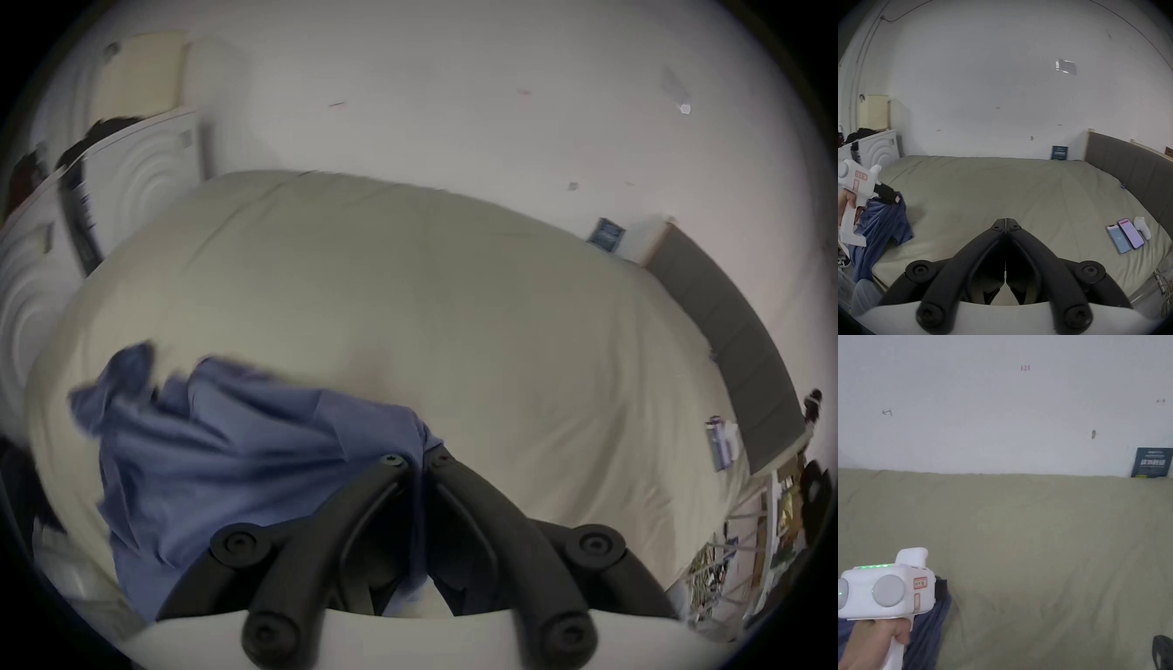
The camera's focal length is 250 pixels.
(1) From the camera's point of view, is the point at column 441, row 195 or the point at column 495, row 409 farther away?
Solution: point at column 441, row 195
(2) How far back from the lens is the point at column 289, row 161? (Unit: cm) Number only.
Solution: 72.3
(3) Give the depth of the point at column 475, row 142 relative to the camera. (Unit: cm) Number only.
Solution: 71.4
